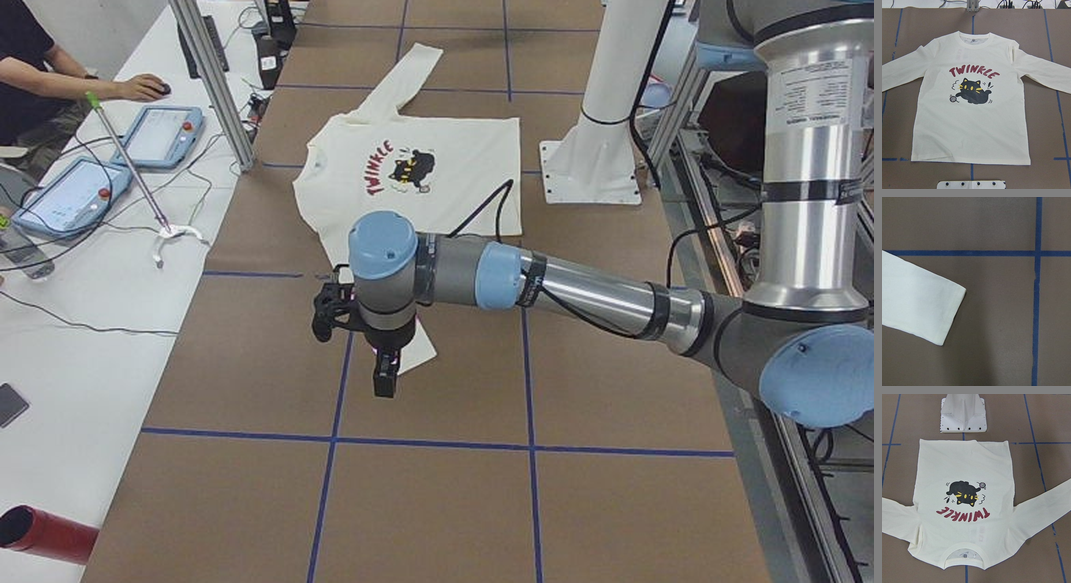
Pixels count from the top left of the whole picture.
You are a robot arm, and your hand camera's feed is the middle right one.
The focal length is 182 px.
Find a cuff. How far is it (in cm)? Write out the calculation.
Location: (949, 322)
Endpoints: (936, 344), (961, 286)
Size in pixels = √((961 - 936)² + (344 - 286)²) = 63 px
True size ≈ 11.7 cm
Depth = focal length × true size / size in pixels = 182 × 11.7 / 63 = 33.8 cm
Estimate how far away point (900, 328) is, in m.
0.340
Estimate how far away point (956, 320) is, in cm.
33.8
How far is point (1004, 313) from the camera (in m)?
0.331
